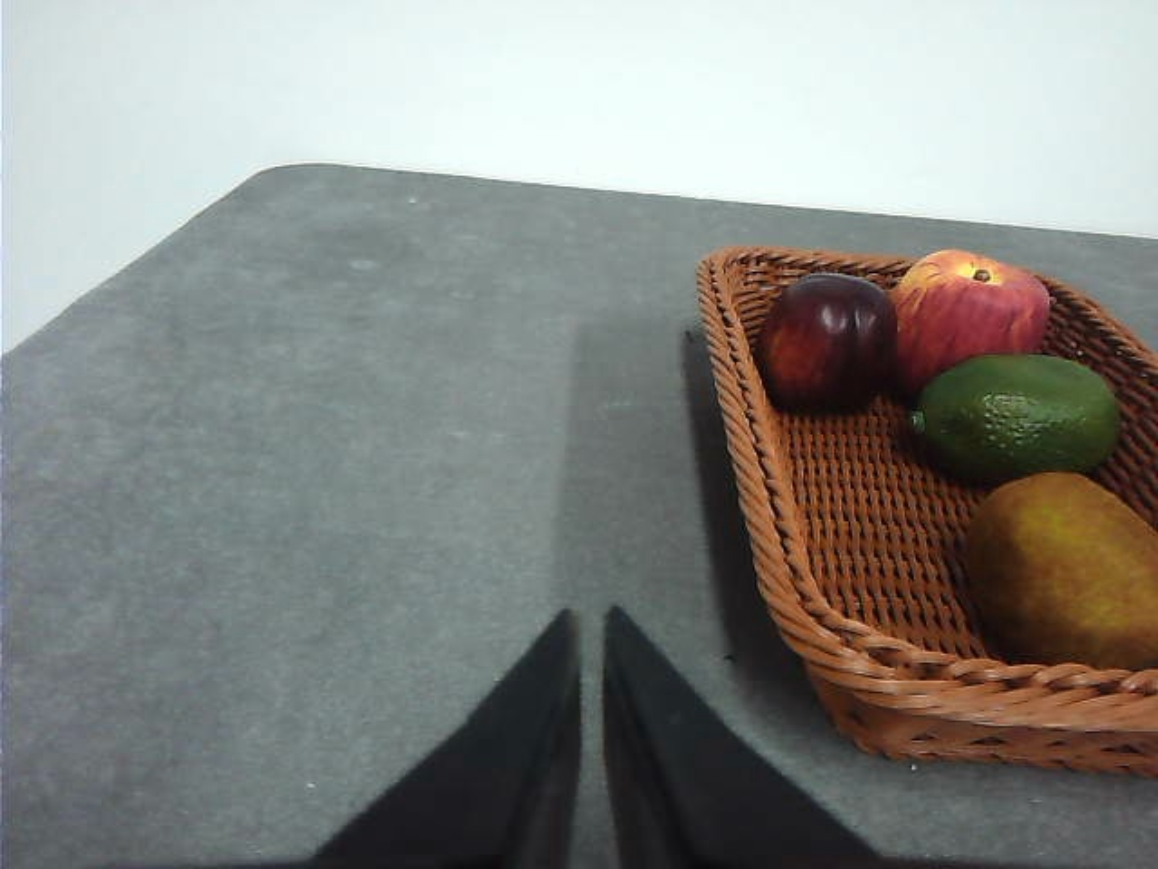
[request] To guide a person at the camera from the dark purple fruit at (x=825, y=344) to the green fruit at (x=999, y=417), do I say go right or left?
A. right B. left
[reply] A
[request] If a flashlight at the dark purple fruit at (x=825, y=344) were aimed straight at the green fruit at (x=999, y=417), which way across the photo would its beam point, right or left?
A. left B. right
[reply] B
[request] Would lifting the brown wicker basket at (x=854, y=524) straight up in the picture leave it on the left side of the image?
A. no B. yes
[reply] A
